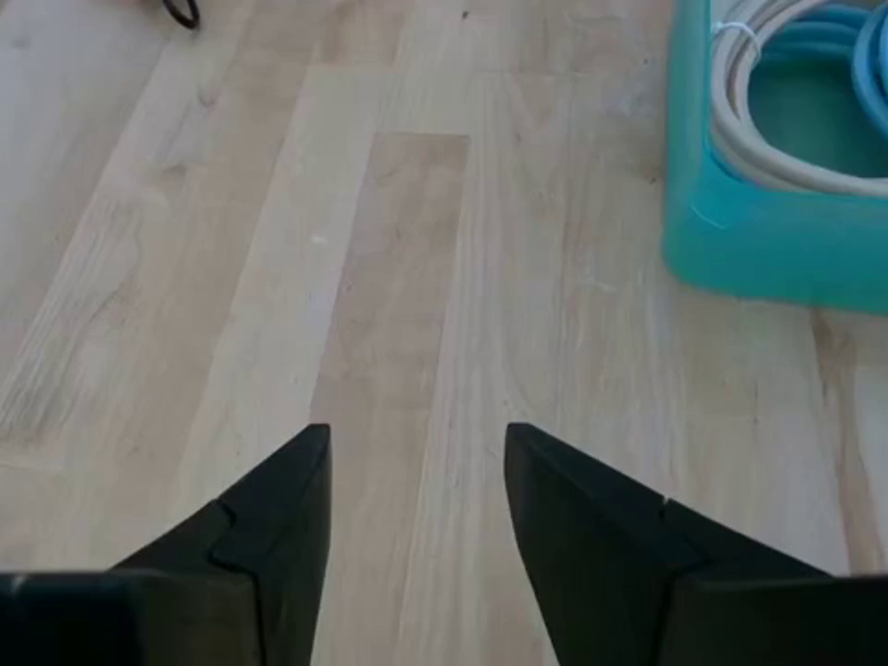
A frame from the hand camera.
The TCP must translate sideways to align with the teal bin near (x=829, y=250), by 15.2cm right.
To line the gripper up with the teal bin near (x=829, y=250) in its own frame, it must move 1.4cm up.
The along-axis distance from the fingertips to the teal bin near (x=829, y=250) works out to 10.7cm.
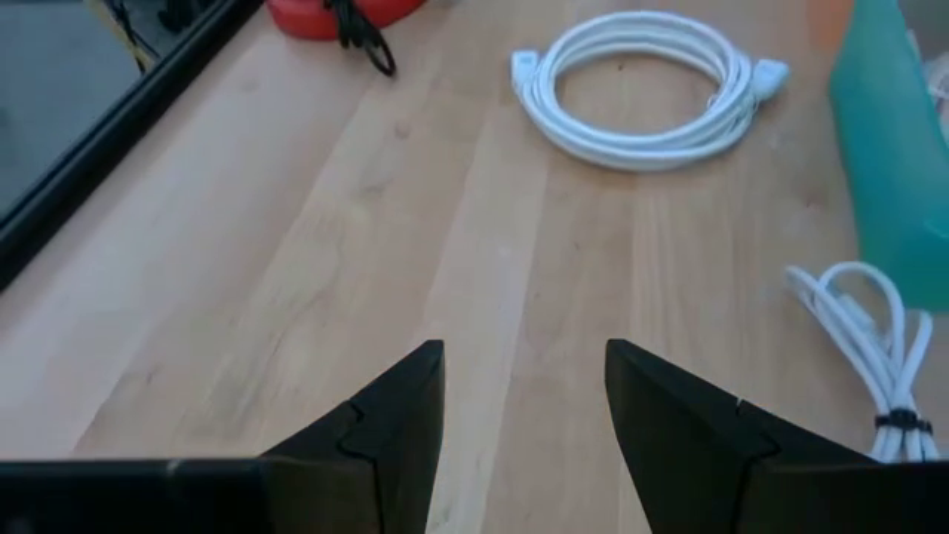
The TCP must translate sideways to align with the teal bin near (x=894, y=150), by 16.2cm right.
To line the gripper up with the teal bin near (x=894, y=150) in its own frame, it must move 3.5cm up.
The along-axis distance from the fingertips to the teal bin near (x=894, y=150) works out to 10.6cm.
